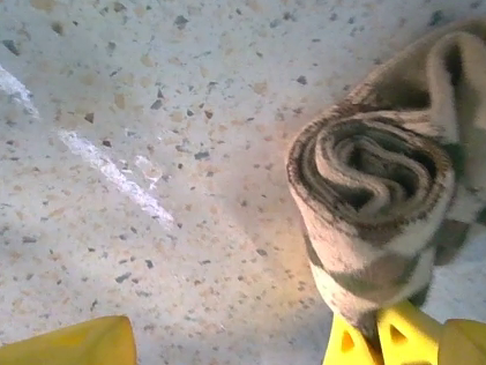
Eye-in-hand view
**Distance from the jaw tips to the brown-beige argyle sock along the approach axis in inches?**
approximately 1.9 in

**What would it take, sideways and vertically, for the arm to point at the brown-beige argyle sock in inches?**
right by 2.0 in and up by 1.0 in

